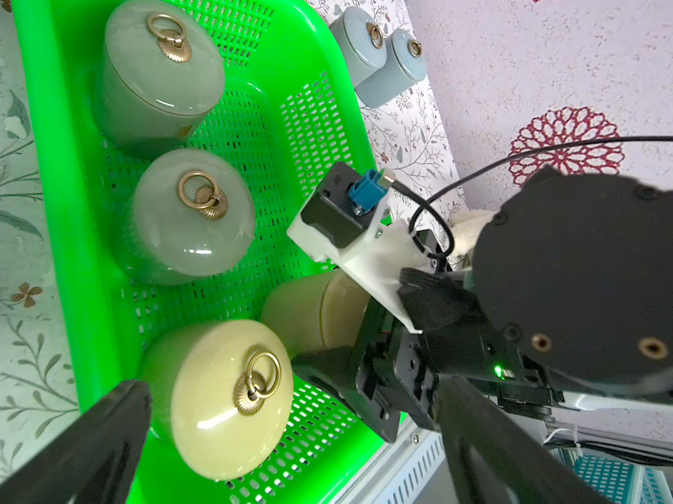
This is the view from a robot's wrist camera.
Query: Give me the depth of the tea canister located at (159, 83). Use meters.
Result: Close to 0.196 meters.
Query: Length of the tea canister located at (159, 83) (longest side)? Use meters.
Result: It comes to about 0.106 meters.
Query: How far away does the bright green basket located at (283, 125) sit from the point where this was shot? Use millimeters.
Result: I'd estimate 371 millimeters.
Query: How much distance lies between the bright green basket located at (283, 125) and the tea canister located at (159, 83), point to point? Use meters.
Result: Close to 0.188 meters.
